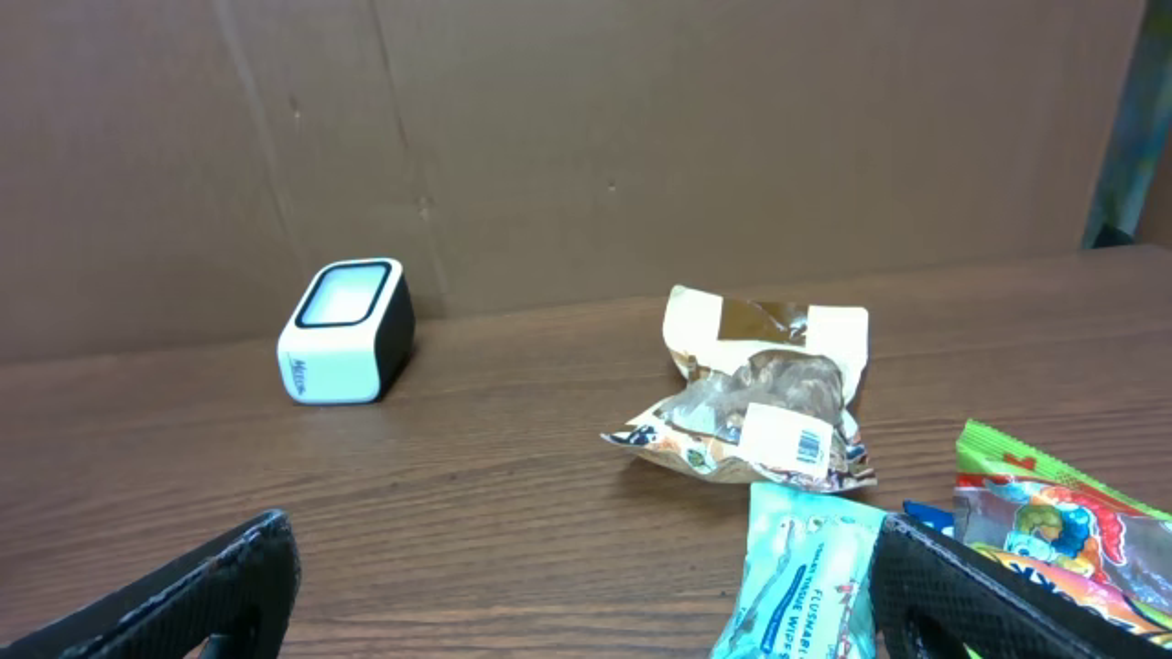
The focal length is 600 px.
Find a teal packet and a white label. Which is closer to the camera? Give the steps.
Teal packet: at (803, 601), depth ≈ 24.4 cm
White label: at (788, 436), depth ≈ 34.4 cm
Comparison: 24.4 < 34.4
Closer: teal packet
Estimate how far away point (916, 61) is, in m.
0.542
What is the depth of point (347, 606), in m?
0.315
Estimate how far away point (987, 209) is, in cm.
59.9
